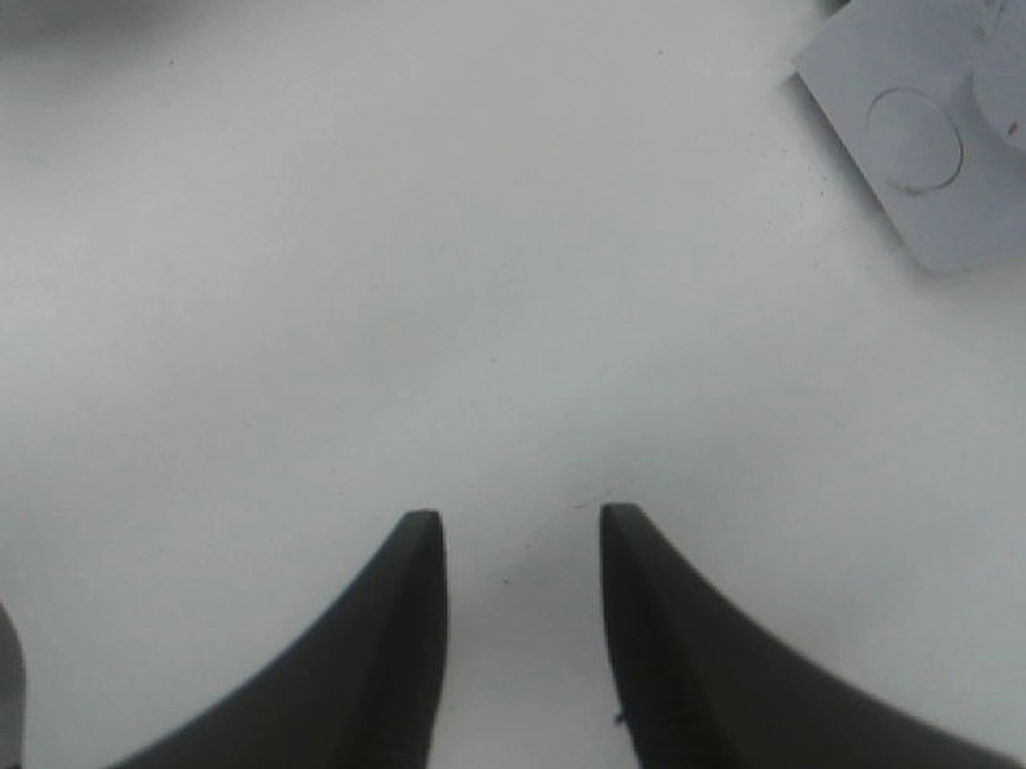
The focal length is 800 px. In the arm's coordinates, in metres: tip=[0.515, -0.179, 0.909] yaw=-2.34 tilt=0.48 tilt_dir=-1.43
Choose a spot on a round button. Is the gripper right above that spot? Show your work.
Round button: pixel (914, 140)
Going straight down, the gripper lands at: (371, 458)
Error right in the picture ≈ 0.153 m
Error up in the picture ≈ 0.098 m
Picture right, in the arm's axes = (cos(yaw), sin(yaw)) = (cos(-2.34), sin(-2.34)) = (-0.696, -0.718)
Picture up, in the arm's axes = (-sin(yaw), cos(yaw)) = (0.718, -0.696)
Move = error right × picture right + error up × picture up = 0.153 × (-0.696, -0.718) + 0.098 × (0.718, -0.696) = (-0.036, -0.178) m
Goal = tip + move = (0.515, -0.179) + (-0.036, -0.178) = (0.479, -0.357) m
Length of the move = √((-0.036)² + (-0.178)²) = 0.182 m
Lined up (within 0.02 m)? 0.182 ≥ 0.02, so no
